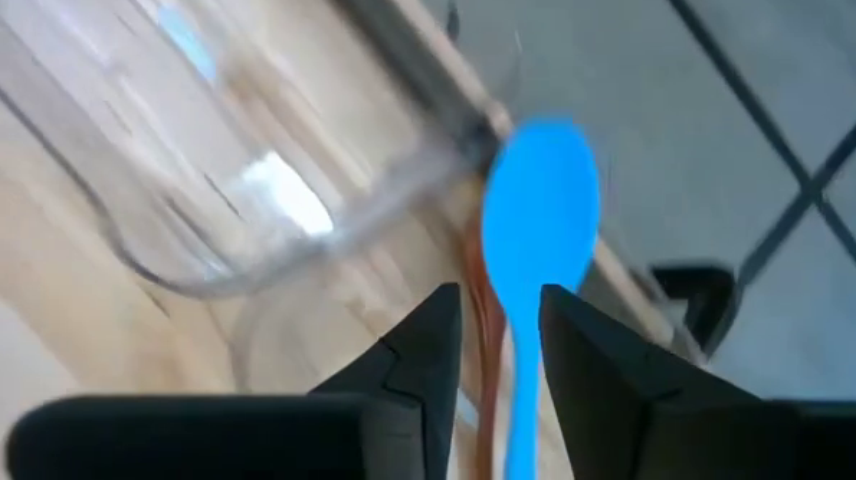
The lateral move that lines the hand up with the blue spoon seen at (x=535, y=236) is 23 mm to the right.
The approach depth from the fingertips to the blue spoon seen at (x=535, y=236) is about 93 mm.
